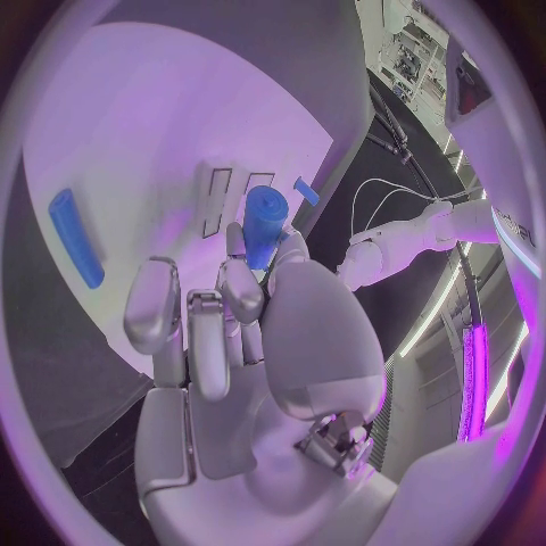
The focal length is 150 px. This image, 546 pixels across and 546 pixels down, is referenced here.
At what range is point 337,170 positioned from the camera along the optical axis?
431mm

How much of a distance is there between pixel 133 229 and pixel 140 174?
32 millimetres

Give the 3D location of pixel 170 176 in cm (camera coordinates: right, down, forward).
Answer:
(-6.5, -5.1, 8.2)

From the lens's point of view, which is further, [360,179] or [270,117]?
[360,179]

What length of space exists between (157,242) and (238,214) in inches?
3.14

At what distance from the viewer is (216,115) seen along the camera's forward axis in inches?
3.14

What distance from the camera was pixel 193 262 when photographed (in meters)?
0.160

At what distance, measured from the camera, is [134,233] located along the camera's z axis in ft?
0.268

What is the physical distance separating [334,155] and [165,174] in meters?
0.379

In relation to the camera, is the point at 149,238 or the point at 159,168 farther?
the point at 149,238

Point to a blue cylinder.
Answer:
(263, 225)

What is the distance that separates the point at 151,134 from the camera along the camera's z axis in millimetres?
57

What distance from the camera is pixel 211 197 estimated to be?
11.1 cm

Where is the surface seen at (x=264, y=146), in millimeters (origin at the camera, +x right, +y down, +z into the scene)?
(-4, -102, 135)

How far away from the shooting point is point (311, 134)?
18.2cm

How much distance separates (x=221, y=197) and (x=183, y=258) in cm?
6.6

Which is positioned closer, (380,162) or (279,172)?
(279,172)

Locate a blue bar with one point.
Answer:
(75, 238)

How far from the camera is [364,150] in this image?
0.524 m
